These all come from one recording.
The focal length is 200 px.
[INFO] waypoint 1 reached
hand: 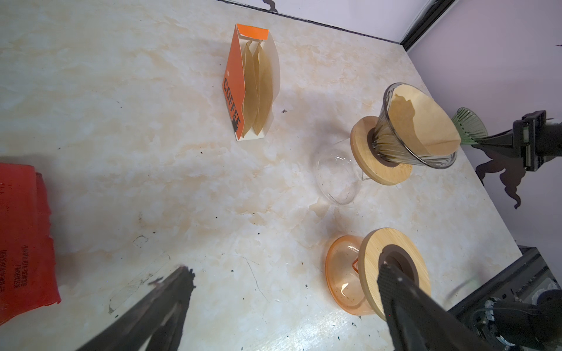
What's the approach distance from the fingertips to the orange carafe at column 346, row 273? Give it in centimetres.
14.8
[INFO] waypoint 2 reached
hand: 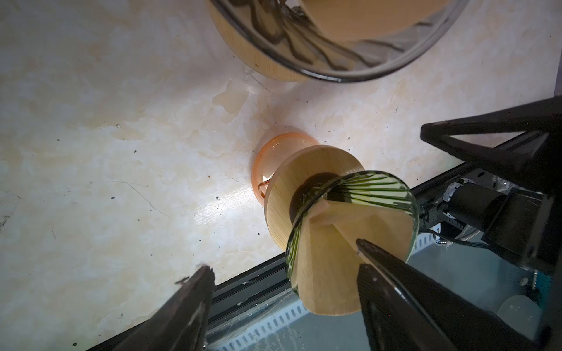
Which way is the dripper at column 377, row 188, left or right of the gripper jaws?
right
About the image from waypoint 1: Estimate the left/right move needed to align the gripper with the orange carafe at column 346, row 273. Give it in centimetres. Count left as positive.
-10.2
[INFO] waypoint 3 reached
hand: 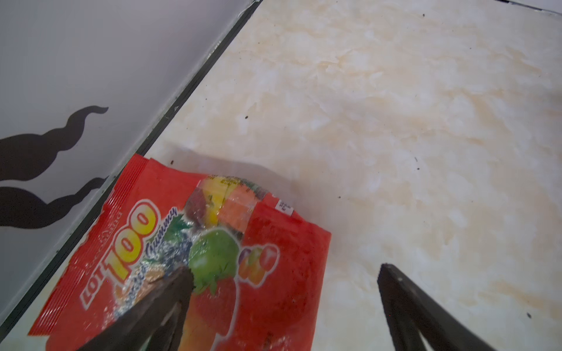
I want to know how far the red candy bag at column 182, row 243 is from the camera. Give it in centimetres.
13.5
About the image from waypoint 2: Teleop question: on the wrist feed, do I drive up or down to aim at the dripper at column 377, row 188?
up
